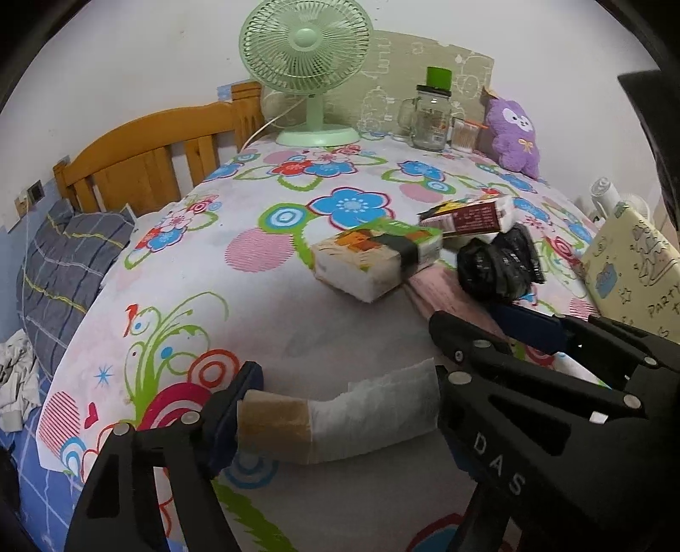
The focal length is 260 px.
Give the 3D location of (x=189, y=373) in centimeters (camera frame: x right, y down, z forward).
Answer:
(-8.2, 4.1, 11.8)

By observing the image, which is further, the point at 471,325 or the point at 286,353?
the point at 286,353

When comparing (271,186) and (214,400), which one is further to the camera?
(271,186)

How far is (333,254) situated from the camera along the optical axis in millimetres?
147

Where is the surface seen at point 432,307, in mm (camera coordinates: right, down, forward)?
(51, 6, 144)

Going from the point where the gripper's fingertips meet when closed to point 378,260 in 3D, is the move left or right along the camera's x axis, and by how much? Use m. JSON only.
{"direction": "right", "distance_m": 0.019}

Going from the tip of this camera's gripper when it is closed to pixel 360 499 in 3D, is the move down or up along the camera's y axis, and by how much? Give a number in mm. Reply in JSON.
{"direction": "down", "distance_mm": 48}

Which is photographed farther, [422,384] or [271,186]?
[271,186]

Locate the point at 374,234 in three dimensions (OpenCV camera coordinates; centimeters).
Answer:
(1.9, -3.8, 15.7)

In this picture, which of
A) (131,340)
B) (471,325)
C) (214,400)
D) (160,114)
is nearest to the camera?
(214,400)

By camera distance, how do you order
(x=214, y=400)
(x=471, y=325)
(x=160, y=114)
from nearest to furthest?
1. (x=214, y=400)
2. (x=471, y=325)
3. (x=160, y=114)

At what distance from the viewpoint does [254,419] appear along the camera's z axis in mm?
76

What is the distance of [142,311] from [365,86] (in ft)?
2.04

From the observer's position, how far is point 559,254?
216 millimetres

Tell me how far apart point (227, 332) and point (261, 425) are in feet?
0.25

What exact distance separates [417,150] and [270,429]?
51.7cm

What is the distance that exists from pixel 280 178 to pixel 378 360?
265 millimetres

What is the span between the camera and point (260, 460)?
0.09 m

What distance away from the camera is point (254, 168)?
33.3cm

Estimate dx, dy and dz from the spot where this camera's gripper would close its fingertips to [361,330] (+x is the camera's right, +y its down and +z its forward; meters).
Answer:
(0.010, -0.016, 0.014)

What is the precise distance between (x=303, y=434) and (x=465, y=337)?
0.247 ft

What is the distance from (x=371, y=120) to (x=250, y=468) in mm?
672

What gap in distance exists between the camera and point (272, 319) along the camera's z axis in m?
0.15

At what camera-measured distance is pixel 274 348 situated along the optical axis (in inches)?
5.26

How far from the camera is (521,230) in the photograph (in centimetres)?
15.7

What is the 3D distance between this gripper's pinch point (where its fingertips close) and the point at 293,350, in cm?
2.7

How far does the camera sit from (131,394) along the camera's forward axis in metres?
0.10
